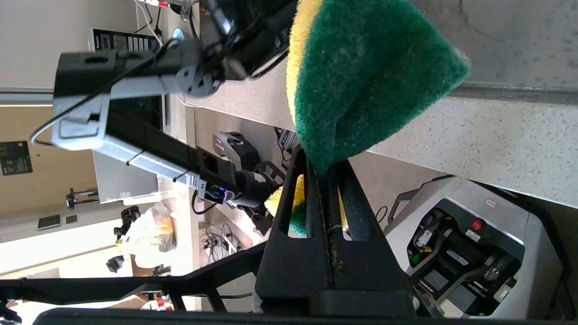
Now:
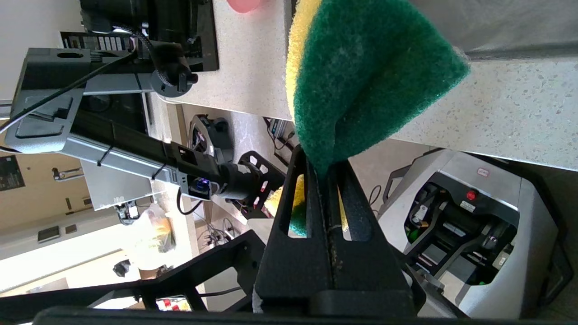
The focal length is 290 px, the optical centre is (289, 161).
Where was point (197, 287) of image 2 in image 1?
[217, 288]
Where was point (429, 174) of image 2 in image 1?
[436, 199]
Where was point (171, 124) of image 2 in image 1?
[187, 126]
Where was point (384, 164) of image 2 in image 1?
[391, 186]
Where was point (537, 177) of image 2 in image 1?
[545, 213]
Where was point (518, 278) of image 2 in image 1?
[519, 313]
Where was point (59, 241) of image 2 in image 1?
[59, 230]
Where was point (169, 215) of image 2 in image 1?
[173, 215]
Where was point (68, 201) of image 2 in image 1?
[72, 192]
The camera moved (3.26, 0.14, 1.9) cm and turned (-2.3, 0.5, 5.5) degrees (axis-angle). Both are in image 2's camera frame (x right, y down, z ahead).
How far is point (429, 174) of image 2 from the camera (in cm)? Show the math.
Match in image 1: (436, 199)
Lens distortion: small
Corrected for the turn = (436, 199) rotated by (2.3, -0.5, -5.5) degrees = (435, 173)
Disparity in x = 435 - 429 = 6 px, too small to triangulate
Estimated depth: about 102.5 cm
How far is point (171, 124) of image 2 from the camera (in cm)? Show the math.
Match in image 1: (187, 126)
Lens distortion: small
Corrected for the turn = (187, 126) rotated by (2.3, -0.5, -5.5) degrees = (180, 124)
Disparity in x = 180 - 171 = 9 px, too small to triangulate
Estimated depth: about 122.3 cm
